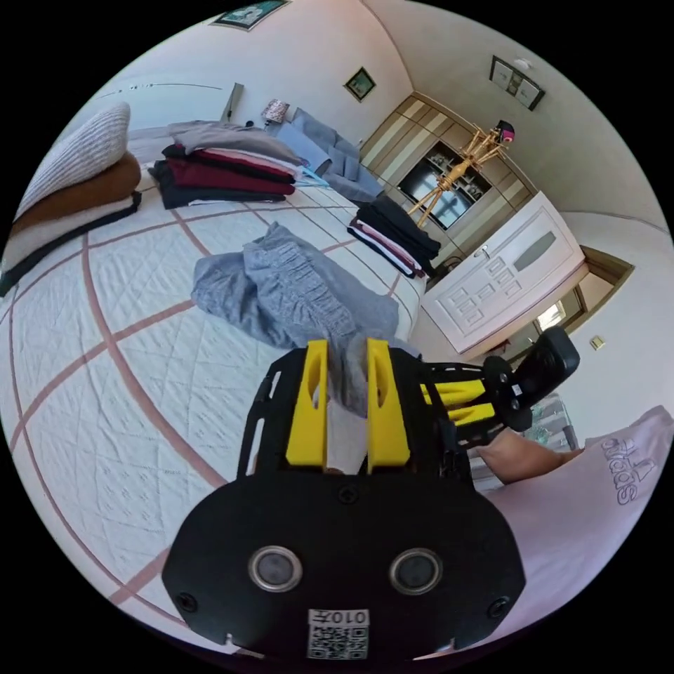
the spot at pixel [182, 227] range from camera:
27.6 centimeters
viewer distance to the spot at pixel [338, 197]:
99.4 centimeters
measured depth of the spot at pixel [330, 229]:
63.0 centimeters
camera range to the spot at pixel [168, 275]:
22.0 centimeters
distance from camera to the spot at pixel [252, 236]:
37.5 centimeters
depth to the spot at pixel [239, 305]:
23.2 centimeters
